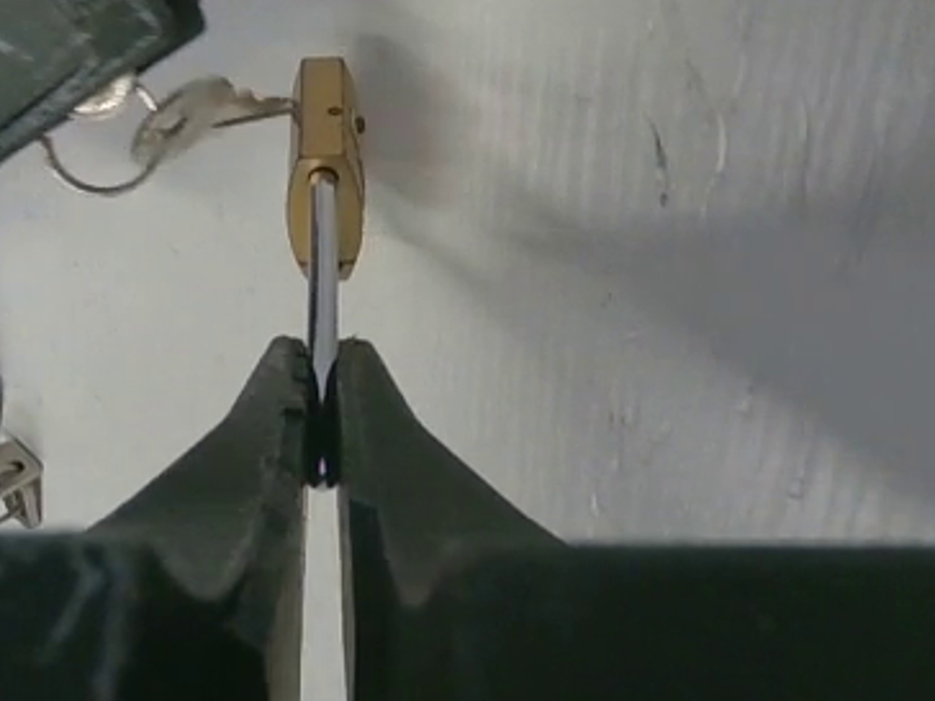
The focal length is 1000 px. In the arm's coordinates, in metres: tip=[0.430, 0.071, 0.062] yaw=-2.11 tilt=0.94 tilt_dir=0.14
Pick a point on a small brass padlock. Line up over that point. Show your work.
Small brass padlock: pixel (327, 160)
Spot straight below the gripper: (484, 300)
Error right in the picture ≈ -0.008 m
Error up in the picture ≈ 0.028 m
Picture right, in the arm's axes = (cos(yaw), sin(yaw)) = (cos(-2.11), sin(-2.11)) = (-0.513, -0.858)
Picture up, in the arm's axes = (-sin(yaw), cos(yaw)) = (0.858, -0.513)
Move = error right · picture right + error up · picture up = -0.008 · (-0.513, -0.858) + 0.028 · (0.858, -0.513) = (0.028, -0.007) m
Goal = tip + move = (0.430, 0.071) + (0.028, -0.007) = (0.458, 0.064) m
Length of the move = √(0.028² + (-0.007)²) = 0.029 m
Lined up before moving (within 0.02 m)? 0.029 ≥ 0.02, so no
